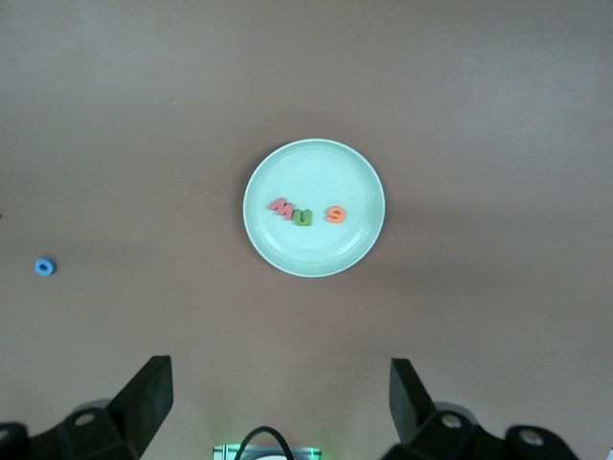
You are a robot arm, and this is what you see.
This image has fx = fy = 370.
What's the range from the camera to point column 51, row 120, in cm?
Around 48.8 centimetres
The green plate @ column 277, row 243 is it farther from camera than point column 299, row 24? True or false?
True
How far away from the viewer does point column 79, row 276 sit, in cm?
Around 55.3 centimetres
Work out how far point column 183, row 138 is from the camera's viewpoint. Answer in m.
Around 0.504 metres
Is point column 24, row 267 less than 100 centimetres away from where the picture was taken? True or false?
True
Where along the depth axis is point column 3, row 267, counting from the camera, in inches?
Around 21.3 inches
